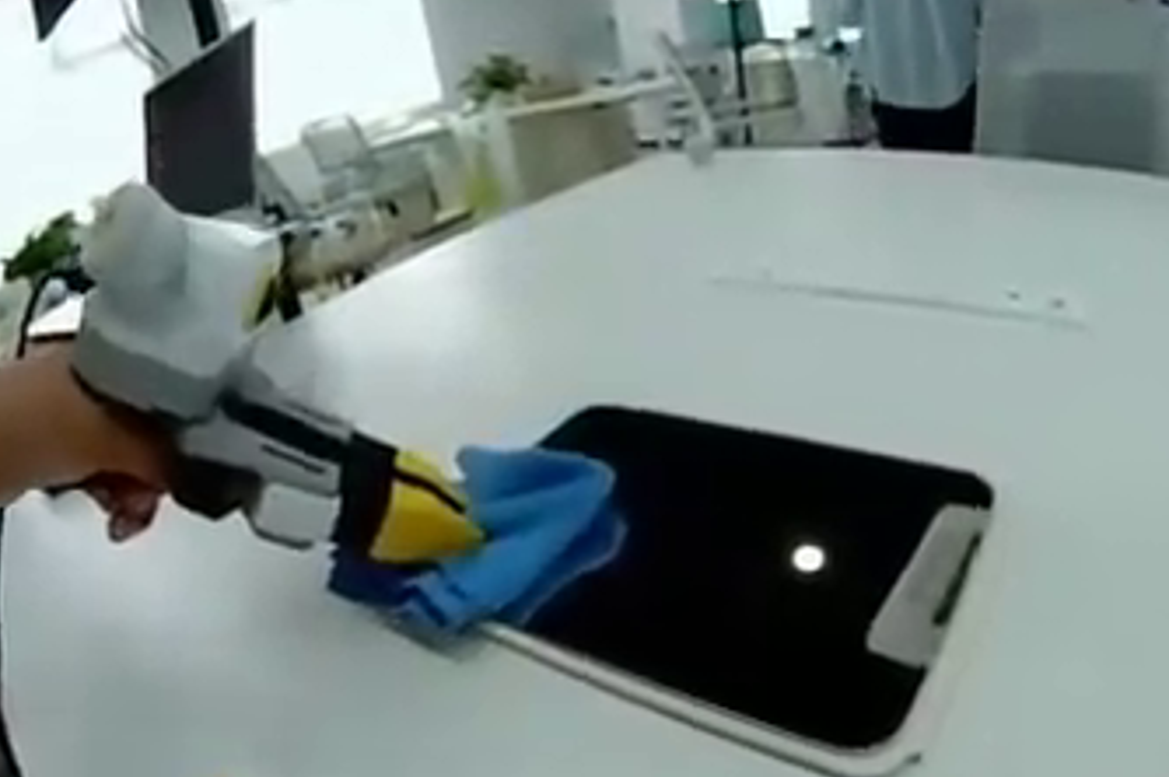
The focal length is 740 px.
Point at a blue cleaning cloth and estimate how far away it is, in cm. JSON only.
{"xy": [551, 519], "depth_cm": 30.6}
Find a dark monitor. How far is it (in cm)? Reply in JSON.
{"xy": [201, 110], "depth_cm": 71.8}
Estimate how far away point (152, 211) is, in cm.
19.6
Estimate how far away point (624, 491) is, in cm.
34.0
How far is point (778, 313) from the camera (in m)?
0.503
